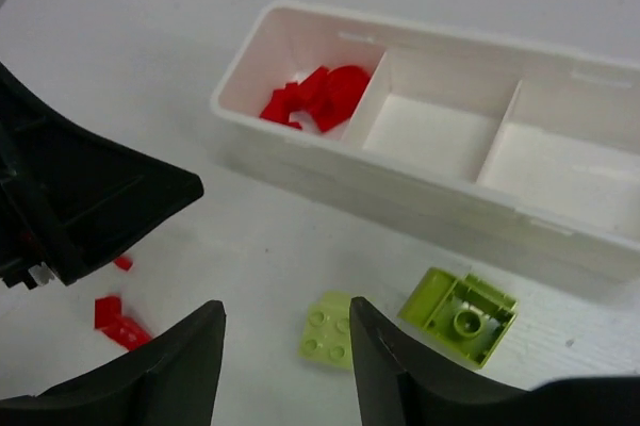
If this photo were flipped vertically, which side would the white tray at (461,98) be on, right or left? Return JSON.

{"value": "right"}

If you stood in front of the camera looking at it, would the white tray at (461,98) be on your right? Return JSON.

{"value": "no"}

